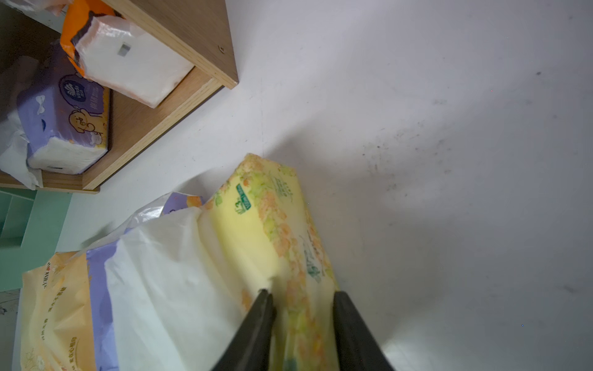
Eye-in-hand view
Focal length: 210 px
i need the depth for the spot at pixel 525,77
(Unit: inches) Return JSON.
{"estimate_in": 3.9}
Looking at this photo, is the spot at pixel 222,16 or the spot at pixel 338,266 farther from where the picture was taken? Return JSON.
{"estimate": "spot at pixel 222,16"}
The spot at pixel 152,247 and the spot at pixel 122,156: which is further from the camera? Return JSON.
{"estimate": "spot at pixel 122,156"}
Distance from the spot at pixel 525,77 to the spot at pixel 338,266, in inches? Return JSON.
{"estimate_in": 5.2}
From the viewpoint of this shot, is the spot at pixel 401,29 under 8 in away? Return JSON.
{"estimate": true}
